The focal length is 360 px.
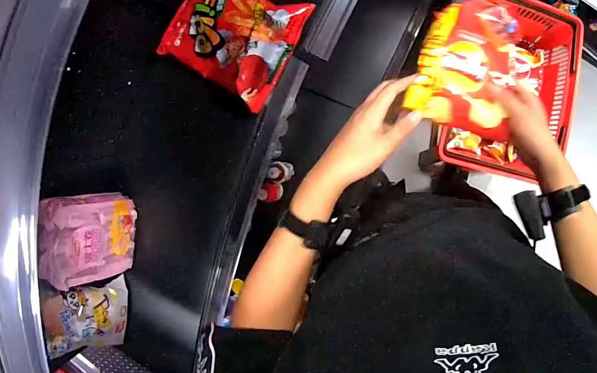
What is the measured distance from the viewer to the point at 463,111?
416 millimetres

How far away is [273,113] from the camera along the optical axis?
1.756ft

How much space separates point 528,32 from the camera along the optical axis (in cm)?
79.0

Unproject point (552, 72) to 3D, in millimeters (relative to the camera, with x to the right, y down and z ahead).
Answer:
(665, -317, 732)

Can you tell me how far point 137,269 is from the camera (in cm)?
62.3

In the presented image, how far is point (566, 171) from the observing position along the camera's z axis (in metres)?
0.365

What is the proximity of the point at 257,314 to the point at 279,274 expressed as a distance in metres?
0.056

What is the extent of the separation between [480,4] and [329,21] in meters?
0.232

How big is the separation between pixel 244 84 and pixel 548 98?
0.780 m

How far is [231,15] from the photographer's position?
46.5cm

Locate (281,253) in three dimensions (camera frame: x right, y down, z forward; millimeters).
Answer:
(-21, 76, 404)

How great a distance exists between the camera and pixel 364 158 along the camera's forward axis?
39.9 cm

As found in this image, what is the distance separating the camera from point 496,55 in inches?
15.76

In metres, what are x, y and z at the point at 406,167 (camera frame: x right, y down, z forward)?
(0.434, -0.076, 1.380)

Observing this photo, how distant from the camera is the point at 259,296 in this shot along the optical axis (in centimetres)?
40.0
